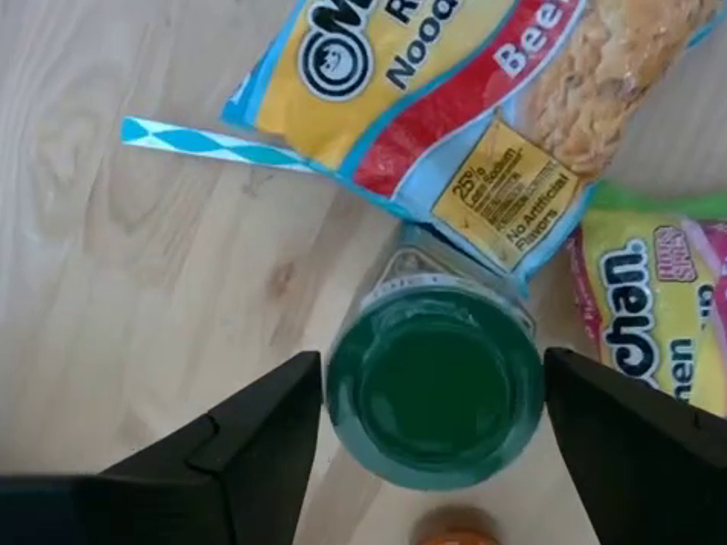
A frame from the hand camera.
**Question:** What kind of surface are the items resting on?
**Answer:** They are on a light, wood-grain surface.

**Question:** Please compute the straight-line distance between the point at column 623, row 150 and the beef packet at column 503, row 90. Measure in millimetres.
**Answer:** 69 millimeters

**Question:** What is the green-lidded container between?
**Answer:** It is between the two black fingers of the gripper.

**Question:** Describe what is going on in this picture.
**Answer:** A black gripper is positioned around a container with a round green lid, seen from above. Two colourful noodle packets lie nearby, one mostly yellow, red and blue and the other pink, yellow and green. A blue and white patterned strip sticks out from beside the larger packet, and part of something orange shows at the bottom edge.

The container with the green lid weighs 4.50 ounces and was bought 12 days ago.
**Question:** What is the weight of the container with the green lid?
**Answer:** 4.50 ounces

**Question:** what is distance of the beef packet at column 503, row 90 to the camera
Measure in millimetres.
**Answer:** 140 millimeters

